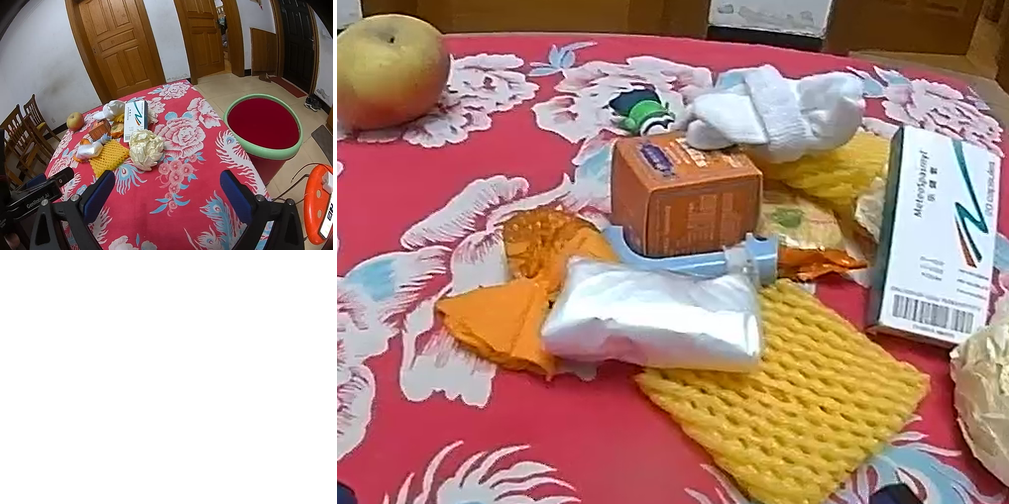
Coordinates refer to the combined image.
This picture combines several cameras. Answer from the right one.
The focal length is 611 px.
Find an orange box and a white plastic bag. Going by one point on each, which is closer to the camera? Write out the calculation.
Orange box: at (685, 193), depth ≈ 22.5 cm
White plastic bag: at (655, 327), depth ≈ 19.2 cm
Compare the depths: 19.2 < 22.5
Closer: white plastic bag
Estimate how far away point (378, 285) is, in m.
0.24
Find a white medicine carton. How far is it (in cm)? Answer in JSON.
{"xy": [941, 242], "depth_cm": 22.3}
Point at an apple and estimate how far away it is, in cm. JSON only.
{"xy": [385, 73], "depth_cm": 29.1}
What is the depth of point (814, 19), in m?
1.56
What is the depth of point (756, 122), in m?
0.24
